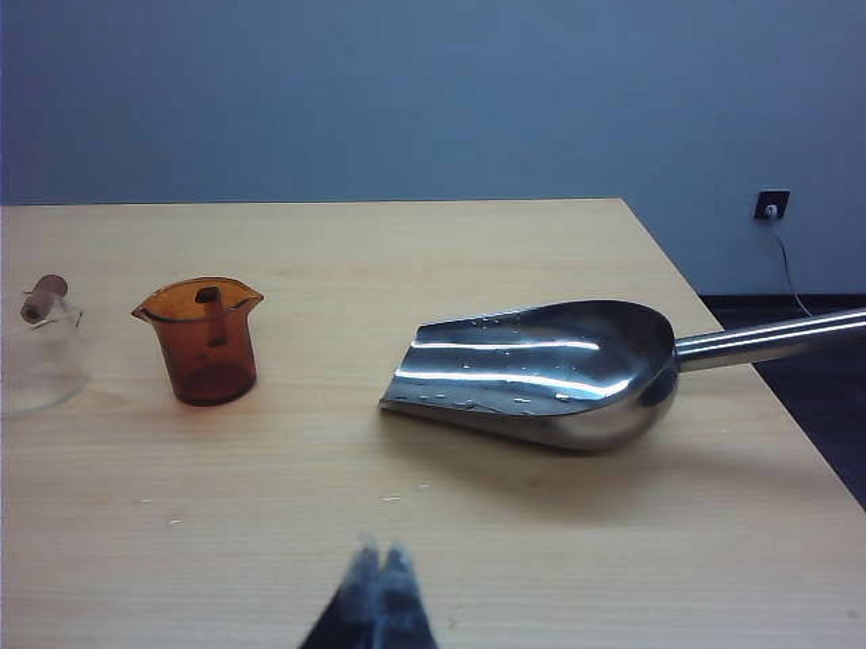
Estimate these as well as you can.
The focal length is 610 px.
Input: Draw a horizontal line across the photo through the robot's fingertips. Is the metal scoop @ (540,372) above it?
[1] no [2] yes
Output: 2
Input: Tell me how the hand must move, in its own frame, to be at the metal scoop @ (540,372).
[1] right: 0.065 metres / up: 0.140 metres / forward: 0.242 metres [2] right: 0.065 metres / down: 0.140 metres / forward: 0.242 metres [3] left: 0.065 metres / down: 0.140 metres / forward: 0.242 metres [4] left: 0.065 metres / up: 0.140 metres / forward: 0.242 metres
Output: 2
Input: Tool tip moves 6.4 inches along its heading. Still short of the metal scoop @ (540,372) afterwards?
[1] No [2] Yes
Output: 2
